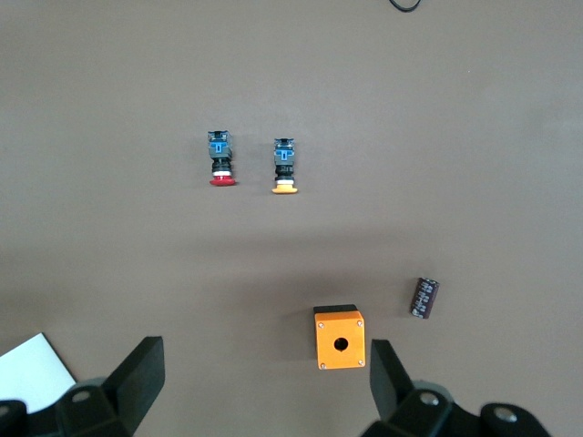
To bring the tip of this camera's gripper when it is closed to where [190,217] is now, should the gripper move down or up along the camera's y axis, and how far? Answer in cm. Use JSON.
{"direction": "up", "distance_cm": 6.4}

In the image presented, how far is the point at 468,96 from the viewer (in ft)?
1.814

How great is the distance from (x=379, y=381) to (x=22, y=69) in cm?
66.4

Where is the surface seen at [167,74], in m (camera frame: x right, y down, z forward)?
(-0.195, -0.224, 0.538)

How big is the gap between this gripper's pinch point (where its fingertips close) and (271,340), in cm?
45.1

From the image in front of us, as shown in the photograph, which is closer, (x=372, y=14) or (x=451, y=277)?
(x=372, y=14)

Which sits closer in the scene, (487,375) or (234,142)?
(234,142)

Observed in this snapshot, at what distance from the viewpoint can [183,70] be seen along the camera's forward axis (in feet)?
1.764

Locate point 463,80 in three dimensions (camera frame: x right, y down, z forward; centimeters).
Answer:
(26.6, -21.9, 55.0)

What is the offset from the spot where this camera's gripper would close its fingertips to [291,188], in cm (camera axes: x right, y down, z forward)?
(0.7, -10.7, 37.0)

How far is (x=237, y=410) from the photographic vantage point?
0.605 m

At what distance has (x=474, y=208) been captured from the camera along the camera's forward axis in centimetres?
57.4

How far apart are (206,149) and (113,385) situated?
0.475 m

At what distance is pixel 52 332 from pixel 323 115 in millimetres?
571

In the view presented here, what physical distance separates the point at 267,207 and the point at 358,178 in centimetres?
15.2

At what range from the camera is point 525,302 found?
595mm

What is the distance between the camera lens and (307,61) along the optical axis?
0.541m

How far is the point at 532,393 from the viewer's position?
2.015 feet

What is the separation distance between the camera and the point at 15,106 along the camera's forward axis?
0.537 metres

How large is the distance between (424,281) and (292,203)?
0.815 feet

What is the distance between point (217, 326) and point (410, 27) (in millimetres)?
567

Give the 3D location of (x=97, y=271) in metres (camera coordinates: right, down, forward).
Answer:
(-0.319, 0.085, 0.570)

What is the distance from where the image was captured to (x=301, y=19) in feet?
1.751

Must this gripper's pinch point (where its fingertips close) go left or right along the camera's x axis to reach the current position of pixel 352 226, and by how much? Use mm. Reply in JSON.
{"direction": "right", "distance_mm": 105}

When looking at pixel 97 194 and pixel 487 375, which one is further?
pixel 487 375
